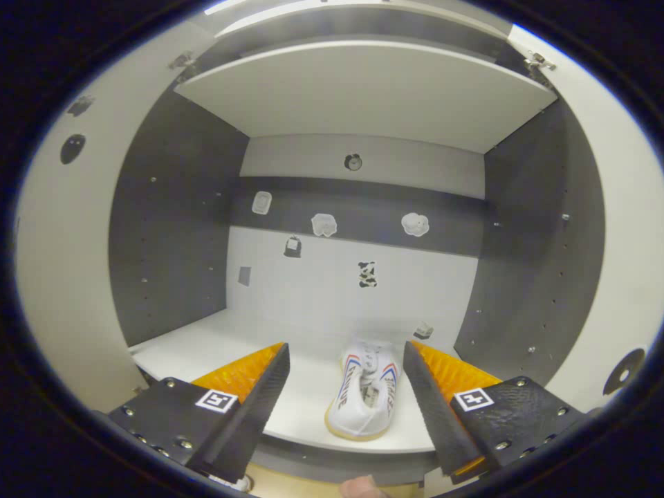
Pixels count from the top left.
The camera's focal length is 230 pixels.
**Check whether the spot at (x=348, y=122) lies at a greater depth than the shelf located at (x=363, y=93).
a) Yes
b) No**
a

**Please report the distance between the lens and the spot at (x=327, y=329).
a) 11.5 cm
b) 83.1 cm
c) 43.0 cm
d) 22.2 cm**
c

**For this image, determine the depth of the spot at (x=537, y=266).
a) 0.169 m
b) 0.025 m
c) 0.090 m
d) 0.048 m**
a

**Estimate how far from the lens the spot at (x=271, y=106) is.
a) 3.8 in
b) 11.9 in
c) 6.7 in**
b

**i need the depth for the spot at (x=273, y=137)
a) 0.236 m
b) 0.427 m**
b

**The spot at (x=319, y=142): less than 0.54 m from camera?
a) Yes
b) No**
a

